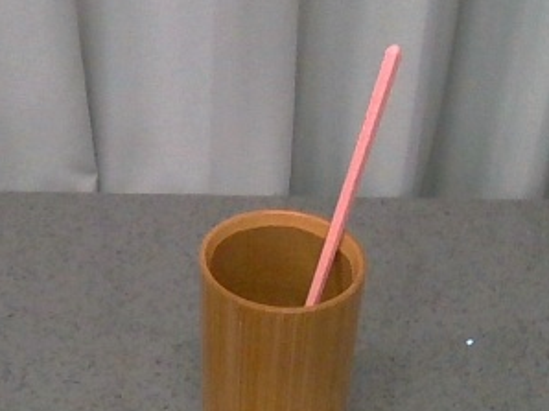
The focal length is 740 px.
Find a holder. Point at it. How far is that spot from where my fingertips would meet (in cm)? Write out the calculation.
Where the fingertips would meet: pixel (260, 336), depth: about 10.0 cm
Holder: pixel (280, 356), depth: about 34.7 cm
Ahead = object depth - fingertip depth = 34.7 - 10.0 = 24.7 cm
Right of the fingertips: about 2.9 cm
Down from the fingertips: about 6.5 cm
Total distance = sqrt(ahead^2 + right^2 + down^2) = sqrt(24.7^2 + 2.9^2 + 6.5^2) = 25.7 cm
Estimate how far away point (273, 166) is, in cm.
64.5
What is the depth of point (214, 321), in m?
0.360
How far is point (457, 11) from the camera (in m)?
0.619
